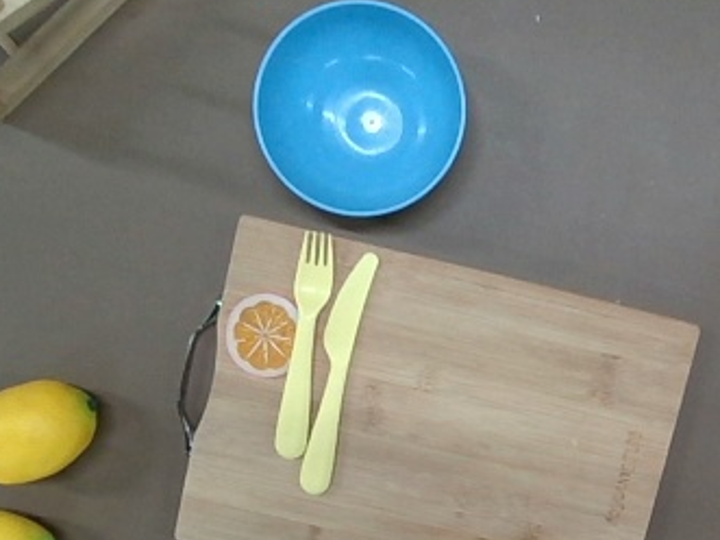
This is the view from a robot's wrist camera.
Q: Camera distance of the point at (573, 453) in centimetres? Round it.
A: Roughly 57 centimeters
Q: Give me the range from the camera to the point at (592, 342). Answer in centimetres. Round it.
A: Roughly 57 centimeters
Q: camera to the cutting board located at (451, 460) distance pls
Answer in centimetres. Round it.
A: Roughly 58 centimeters
